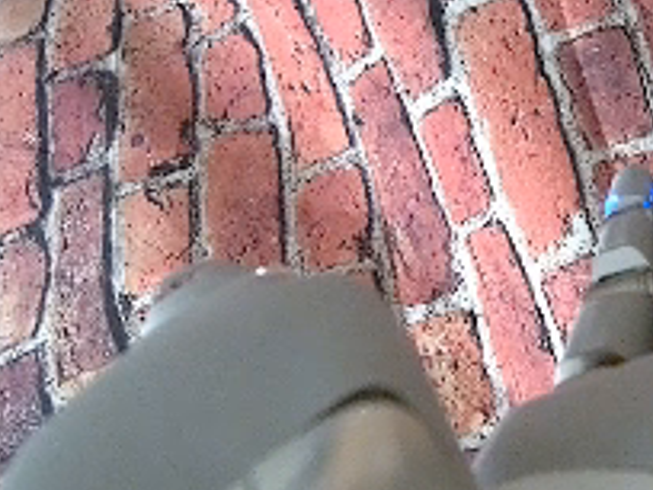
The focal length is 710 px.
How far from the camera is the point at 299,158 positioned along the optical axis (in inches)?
26.16

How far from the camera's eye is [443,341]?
0.569 meters

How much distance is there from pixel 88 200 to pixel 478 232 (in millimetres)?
344

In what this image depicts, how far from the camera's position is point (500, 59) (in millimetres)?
514

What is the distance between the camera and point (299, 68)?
67.3cm

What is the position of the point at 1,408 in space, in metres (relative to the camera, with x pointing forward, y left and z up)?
(0.693, 0.230, -0.111)

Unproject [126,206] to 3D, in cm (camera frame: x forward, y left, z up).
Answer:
(68.4, 15.0, 3.3)

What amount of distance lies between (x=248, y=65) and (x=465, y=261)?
28.2 cm

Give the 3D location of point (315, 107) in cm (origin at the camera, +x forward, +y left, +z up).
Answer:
(66.4, 0.5, 11.2)

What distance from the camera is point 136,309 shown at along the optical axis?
649mm

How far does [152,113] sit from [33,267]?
0.148 m

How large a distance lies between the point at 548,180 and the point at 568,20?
11.5 centimetres

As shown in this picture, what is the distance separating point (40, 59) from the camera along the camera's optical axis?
79.9 centimetres

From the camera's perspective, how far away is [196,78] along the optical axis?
2.398ft

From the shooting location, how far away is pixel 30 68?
31.46 inches

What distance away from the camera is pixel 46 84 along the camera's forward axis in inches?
30.72
